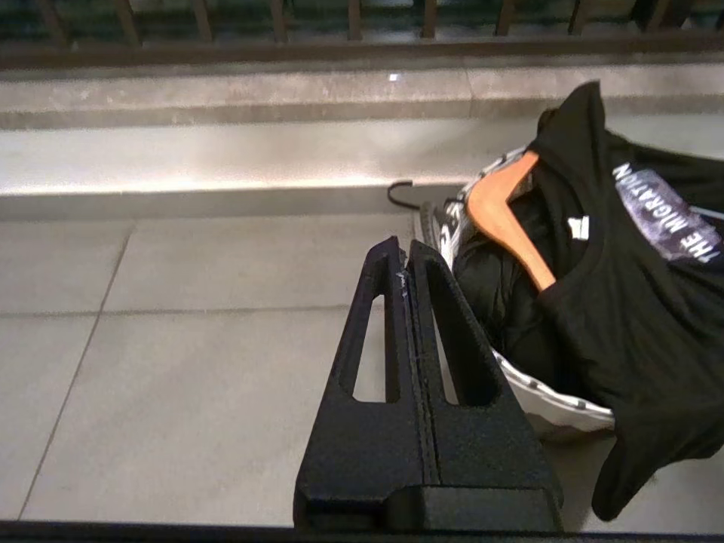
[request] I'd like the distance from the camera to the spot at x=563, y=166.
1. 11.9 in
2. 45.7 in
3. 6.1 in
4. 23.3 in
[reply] 4
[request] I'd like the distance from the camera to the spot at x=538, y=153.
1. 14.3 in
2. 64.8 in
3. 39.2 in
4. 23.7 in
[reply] 4
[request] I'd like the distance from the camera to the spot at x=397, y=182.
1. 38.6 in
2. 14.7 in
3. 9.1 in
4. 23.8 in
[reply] 1
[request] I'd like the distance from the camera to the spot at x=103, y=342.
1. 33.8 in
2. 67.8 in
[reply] 1
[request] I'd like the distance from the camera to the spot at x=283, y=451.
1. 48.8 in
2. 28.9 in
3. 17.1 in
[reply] 2
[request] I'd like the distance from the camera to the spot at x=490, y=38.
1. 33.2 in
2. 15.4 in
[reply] 1
